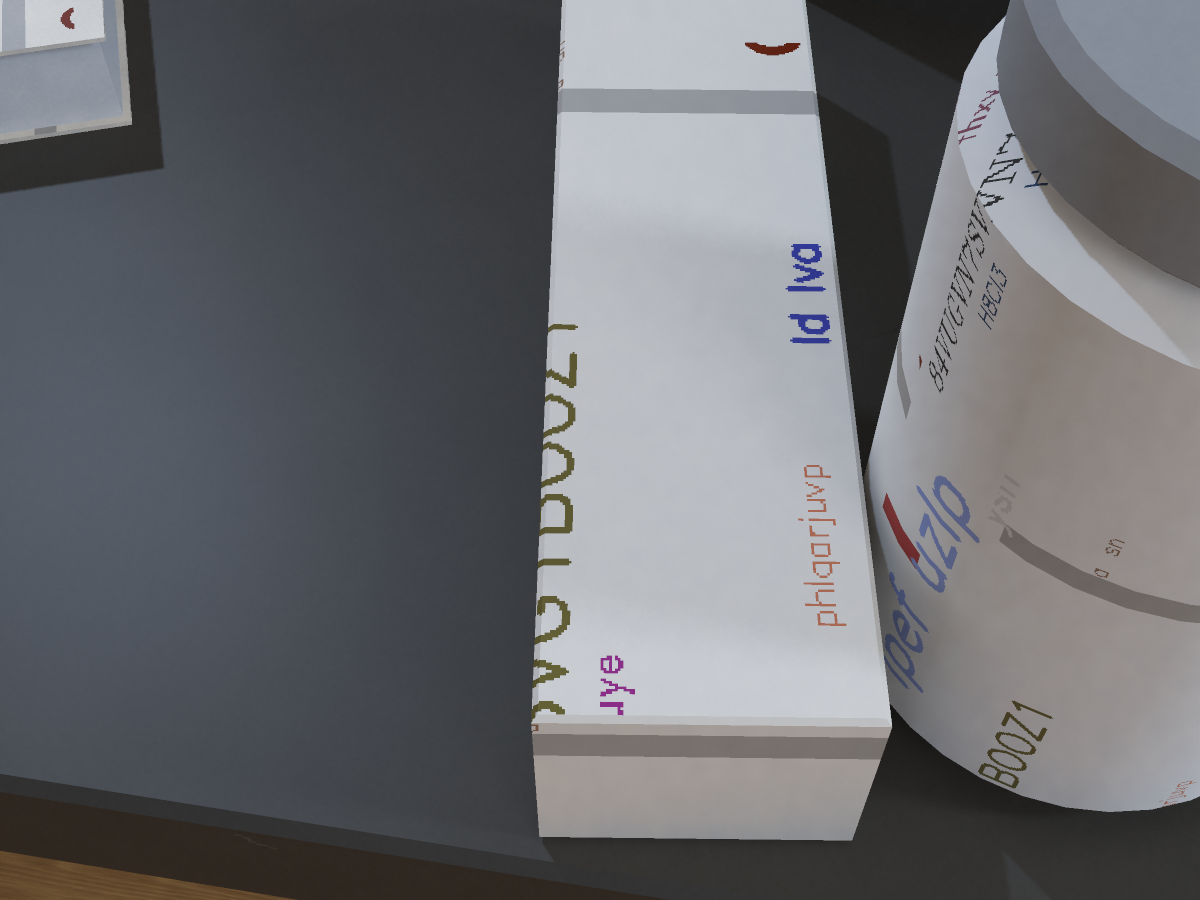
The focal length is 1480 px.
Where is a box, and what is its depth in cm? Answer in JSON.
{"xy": [699, 444], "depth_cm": 21.0}
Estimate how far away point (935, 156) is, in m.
0.302
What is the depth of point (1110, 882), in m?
0.210
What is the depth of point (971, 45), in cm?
32.4
